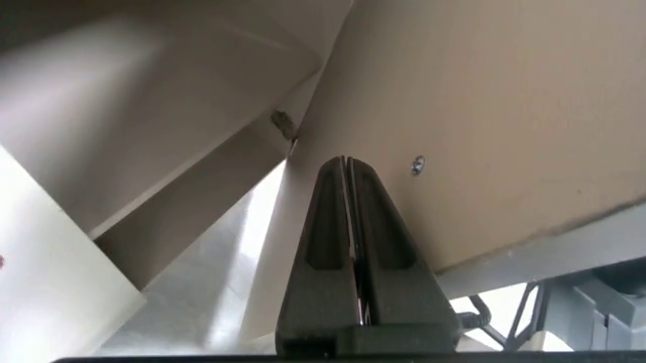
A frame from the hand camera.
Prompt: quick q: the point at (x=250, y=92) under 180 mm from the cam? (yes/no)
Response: No.

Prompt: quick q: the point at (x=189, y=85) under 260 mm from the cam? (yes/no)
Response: No.

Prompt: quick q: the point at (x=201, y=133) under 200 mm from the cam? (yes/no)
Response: No.

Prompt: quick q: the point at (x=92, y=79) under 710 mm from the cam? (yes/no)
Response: Yes.

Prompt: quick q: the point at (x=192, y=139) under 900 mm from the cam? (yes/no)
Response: Yes.

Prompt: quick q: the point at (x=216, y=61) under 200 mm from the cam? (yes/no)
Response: No.

